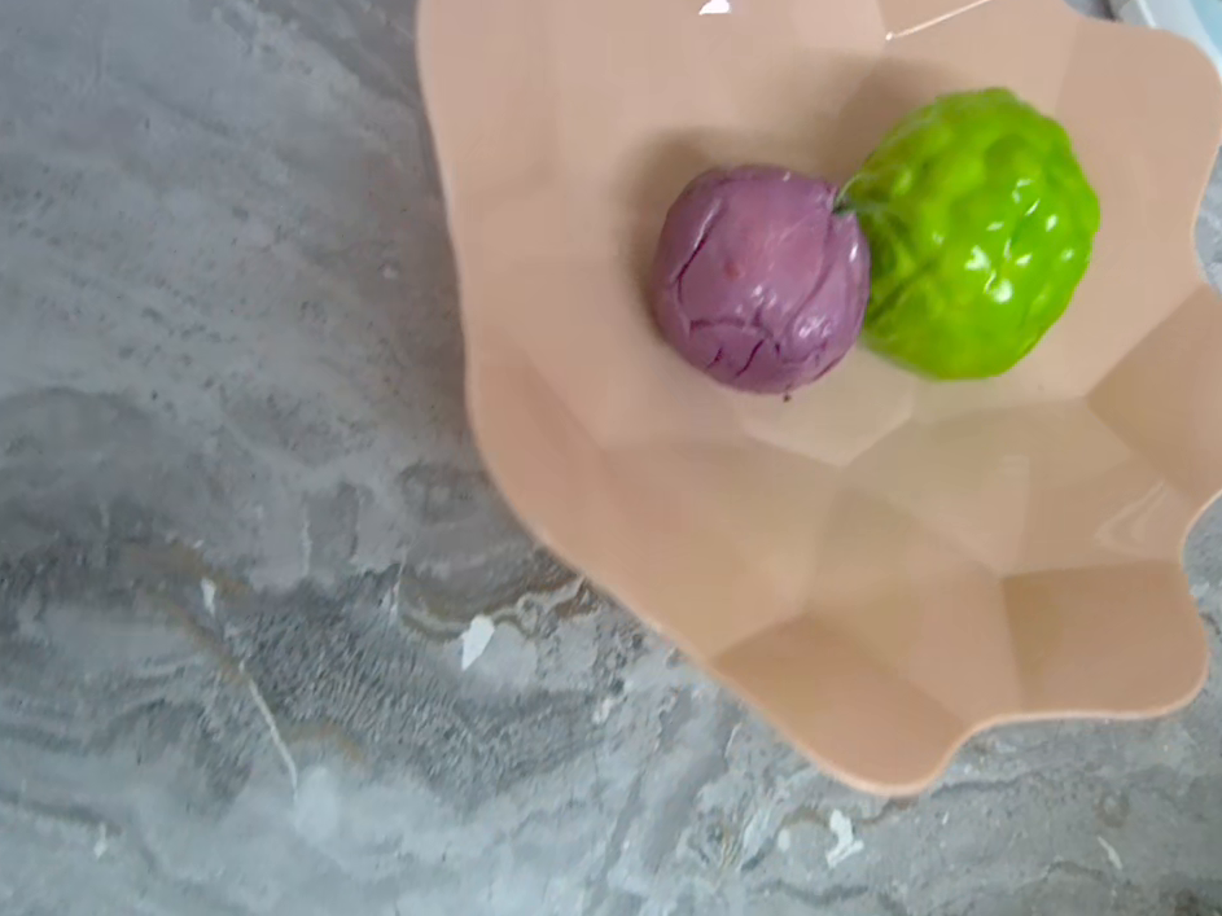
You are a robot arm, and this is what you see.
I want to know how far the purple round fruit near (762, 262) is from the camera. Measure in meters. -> around 0.214 m
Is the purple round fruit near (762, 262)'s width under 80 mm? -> yes
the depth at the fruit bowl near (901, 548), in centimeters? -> around 25.8 cm
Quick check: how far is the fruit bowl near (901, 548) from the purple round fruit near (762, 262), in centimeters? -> around 9.2 cm
